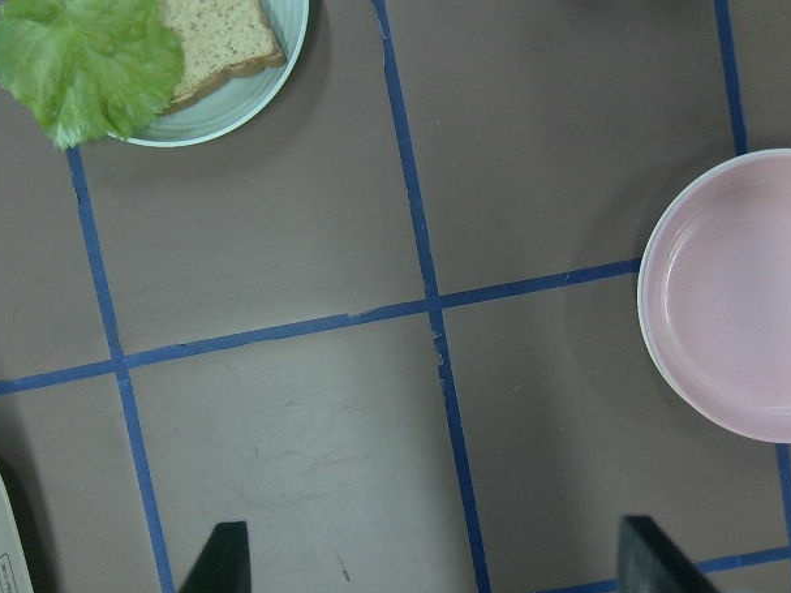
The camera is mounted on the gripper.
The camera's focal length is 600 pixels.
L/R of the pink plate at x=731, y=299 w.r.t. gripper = right
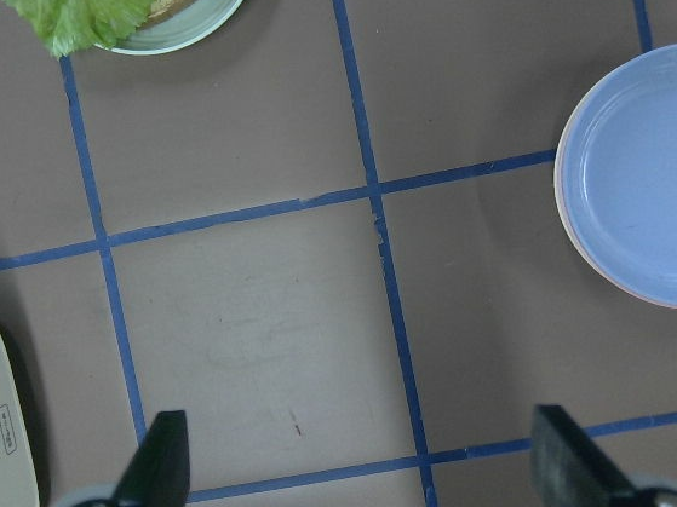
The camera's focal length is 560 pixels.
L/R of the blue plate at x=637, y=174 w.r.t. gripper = right
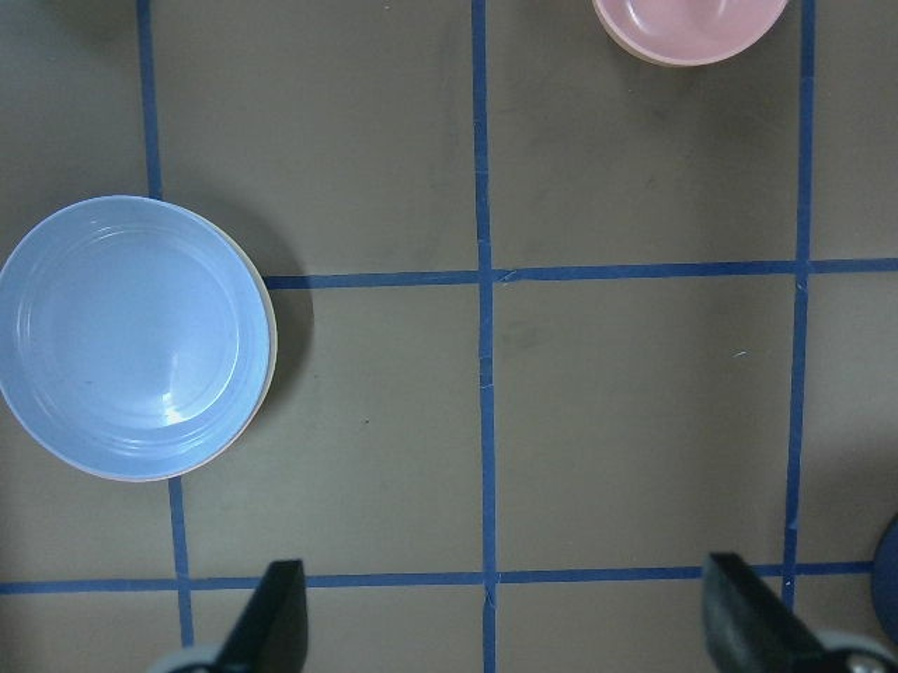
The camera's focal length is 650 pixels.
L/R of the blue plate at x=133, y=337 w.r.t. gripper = left
